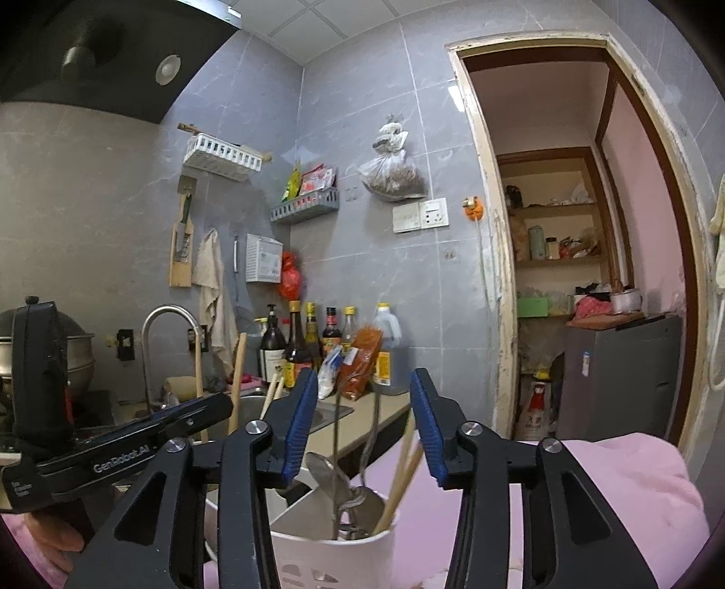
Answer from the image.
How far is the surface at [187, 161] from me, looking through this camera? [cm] I'd say 65.4 cm.
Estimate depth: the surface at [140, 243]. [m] Roughly 0.576 m from the viewpoint.
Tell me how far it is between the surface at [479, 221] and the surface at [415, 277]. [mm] About 243 mm apart.
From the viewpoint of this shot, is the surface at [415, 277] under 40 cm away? No.
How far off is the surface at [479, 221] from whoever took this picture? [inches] 27.3 in from the camera.
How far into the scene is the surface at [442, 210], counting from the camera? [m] About 0.742 m from the camera.
